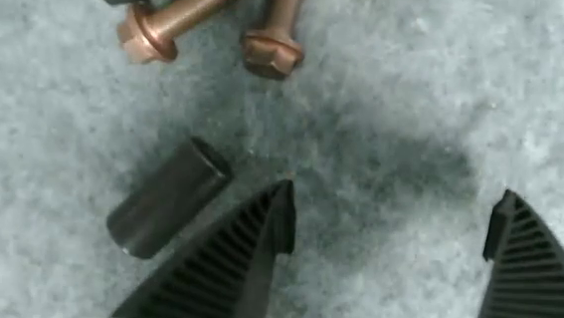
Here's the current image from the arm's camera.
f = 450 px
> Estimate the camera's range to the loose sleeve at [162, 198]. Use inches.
5.0 in.
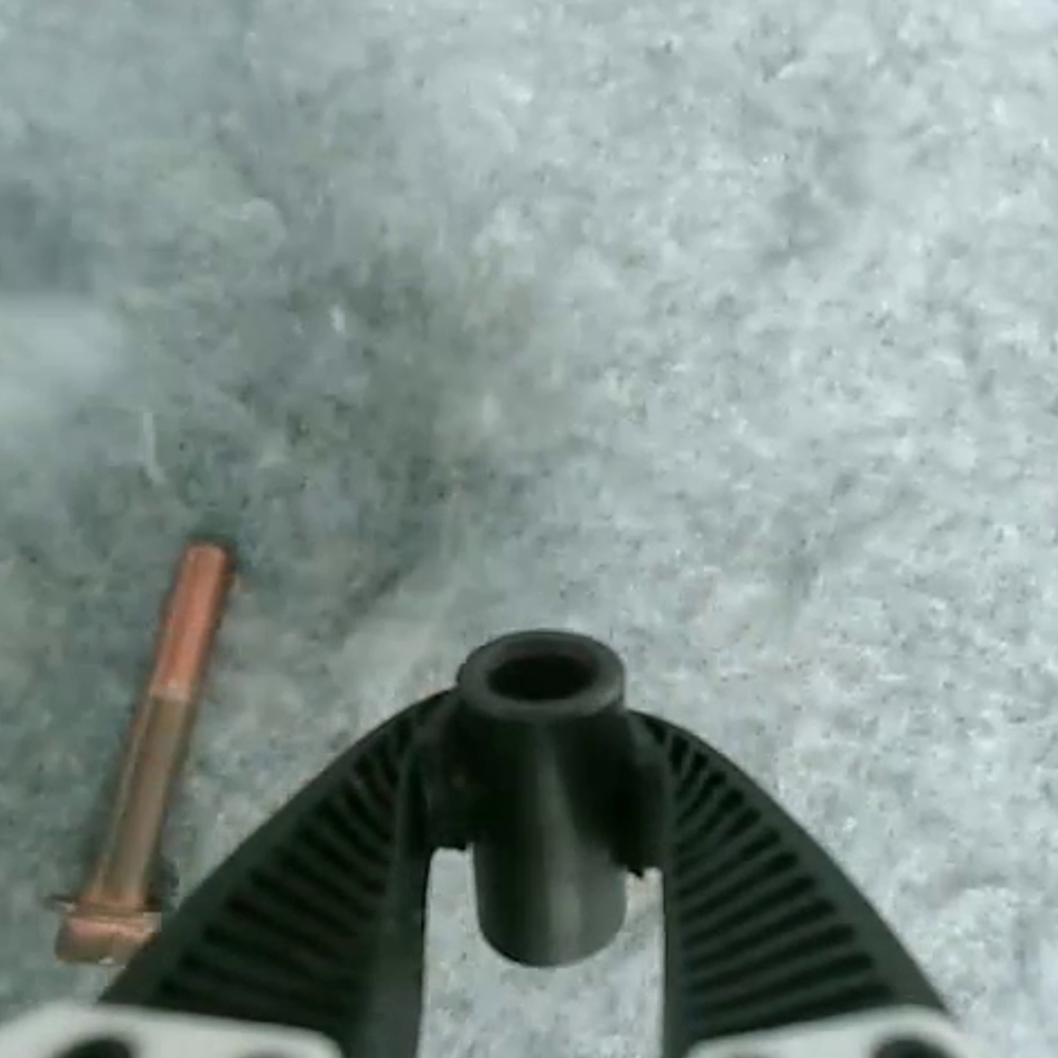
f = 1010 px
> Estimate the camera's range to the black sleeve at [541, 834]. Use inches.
4.5 in.
